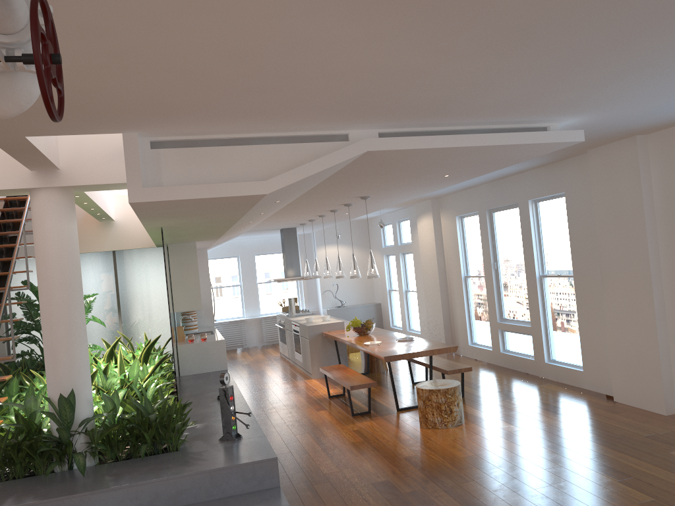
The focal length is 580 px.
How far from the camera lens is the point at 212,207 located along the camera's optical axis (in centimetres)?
435

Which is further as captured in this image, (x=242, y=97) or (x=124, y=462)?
(x=124, y=462)

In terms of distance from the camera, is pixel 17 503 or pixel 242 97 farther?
pixel 17 503

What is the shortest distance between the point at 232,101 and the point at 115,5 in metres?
1.26

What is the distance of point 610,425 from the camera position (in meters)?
5.47

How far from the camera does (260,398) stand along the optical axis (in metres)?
8.05

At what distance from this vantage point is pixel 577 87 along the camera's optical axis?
364cm

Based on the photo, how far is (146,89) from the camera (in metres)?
2.87

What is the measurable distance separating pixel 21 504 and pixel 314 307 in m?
10.3

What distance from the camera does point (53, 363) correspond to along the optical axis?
4561 millimetres

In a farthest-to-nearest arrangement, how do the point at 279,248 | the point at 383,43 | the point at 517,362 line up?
1. the point at 279,248
2. the point at 517,362
3. the point at 383,43

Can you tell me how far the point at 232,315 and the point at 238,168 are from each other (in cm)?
1007

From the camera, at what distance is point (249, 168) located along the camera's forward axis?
4008 mm

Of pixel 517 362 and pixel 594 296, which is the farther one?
pixel 517 362

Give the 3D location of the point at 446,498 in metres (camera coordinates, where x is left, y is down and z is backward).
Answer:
(-0.78, 1.77, -4.21)

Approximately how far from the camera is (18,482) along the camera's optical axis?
4.34 meters

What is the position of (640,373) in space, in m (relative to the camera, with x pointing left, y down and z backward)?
(-3.04, 1.21, -5.86)

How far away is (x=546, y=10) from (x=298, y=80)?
47.4 inches

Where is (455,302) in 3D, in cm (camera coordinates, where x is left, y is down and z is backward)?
(-200, 83, -992)

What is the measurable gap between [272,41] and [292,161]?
168 cm

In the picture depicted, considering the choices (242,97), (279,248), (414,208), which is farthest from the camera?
(279,248)

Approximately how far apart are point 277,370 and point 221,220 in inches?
206

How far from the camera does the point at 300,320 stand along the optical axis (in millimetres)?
10093
